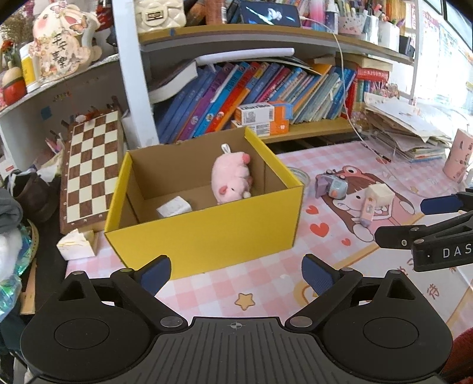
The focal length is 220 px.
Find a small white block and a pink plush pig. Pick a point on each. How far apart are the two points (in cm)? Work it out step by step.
Small white block: pixel (173, 207), depth ≈ 37.5 cm
Pink plush pig: pixel (232, 180), depth ≈ 37.8 cm
Difference across the image ≈ 11.2 cm
Depth difference = 37.8 - 37.5 = 0.3 cm
Total distance = √(difference across the image² + depth difference²) = √(11.2² + 0.3²) = 11.2 cm
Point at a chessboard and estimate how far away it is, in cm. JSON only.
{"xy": [92, 168], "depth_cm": 37.4}
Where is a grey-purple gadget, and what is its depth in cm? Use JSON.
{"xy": [331, 185], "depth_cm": 39.4}
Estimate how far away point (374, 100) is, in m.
0.614
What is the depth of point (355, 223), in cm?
35.8
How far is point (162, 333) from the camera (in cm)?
5.4
